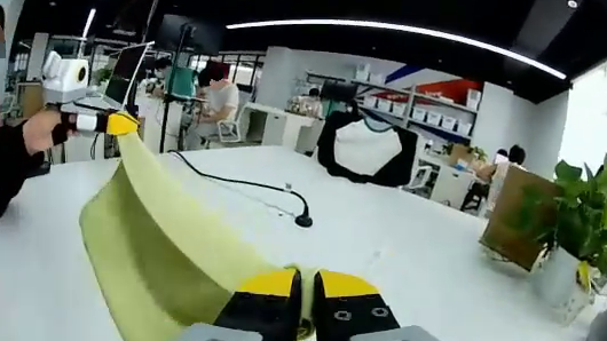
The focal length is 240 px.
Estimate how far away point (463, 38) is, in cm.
260.8
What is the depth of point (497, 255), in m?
0.486
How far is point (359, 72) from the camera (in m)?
5.115
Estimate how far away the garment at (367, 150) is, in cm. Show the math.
True size ≈ 45.2 cm
Opposite edges: (320, 137), (413, 163)
Size in pixels = sqrt((413 - 320)^2 + (163 - 137)^2) = 97 px
Depth = focal length * true size / size in pixels = 240 * 45.2 / 97 = 111.8 cm
